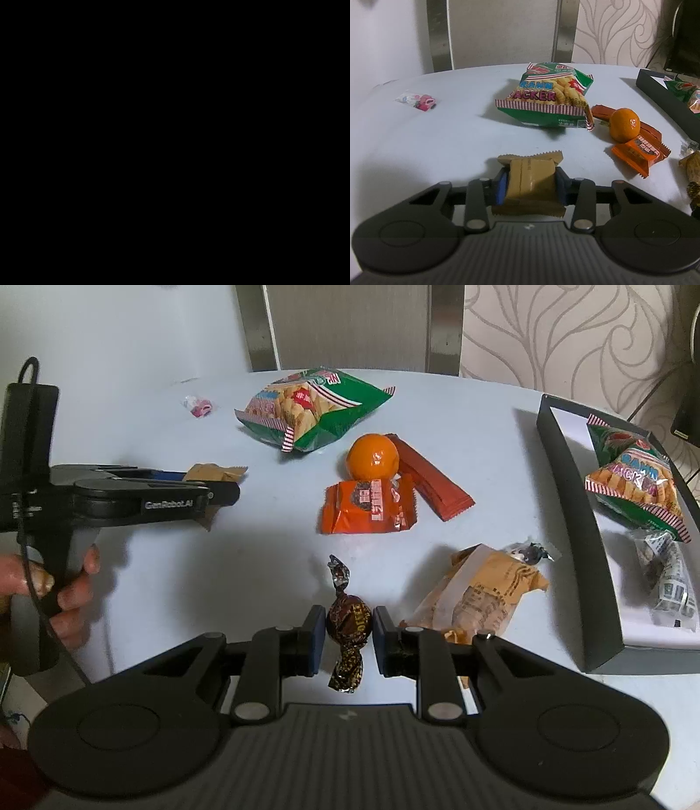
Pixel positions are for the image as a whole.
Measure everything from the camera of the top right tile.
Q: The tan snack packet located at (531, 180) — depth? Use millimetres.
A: 131 mm from the camera.
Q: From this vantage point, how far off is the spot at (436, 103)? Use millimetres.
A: Approximately 259 mm.
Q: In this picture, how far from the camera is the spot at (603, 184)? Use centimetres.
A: It's about 17.0 cm away.
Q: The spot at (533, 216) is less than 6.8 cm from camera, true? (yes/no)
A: No
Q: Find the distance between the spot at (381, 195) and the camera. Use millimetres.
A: The depth is 139 mm.
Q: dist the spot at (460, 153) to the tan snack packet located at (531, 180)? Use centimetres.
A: I'd say 9.6 cm.
